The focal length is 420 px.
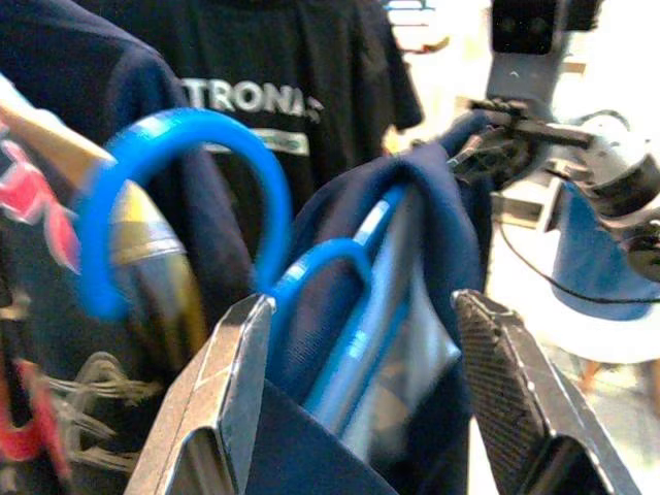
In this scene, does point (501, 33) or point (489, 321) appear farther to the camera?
point (501, 33)

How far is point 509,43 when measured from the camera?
239mm

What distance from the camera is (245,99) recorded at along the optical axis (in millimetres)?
532

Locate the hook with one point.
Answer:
[175,134]

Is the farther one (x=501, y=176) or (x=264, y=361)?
(x=501, y=176)

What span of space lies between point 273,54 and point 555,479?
1.818 feet

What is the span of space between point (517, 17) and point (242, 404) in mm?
251

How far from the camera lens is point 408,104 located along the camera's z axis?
2.044 ft

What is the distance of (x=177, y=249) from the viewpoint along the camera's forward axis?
190 millimetres

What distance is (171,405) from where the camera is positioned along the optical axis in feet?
0.228

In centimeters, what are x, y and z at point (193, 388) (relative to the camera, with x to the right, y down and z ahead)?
(-2.4, 2.4, 7.2)

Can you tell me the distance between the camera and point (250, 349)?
0.084 m

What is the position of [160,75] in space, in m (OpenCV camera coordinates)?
(-0.086, -0.087, 0.209)

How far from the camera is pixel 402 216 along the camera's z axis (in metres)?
0.198

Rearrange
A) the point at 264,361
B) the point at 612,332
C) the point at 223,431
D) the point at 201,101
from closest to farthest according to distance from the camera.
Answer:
1. the point at 223,431
2. the point at 264,361
3. the point at 201,101
4. the point at 612,332

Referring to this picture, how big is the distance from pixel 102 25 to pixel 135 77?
0.028m

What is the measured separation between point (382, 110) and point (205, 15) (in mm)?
263

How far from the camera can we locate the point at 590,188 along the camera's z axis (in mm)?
327
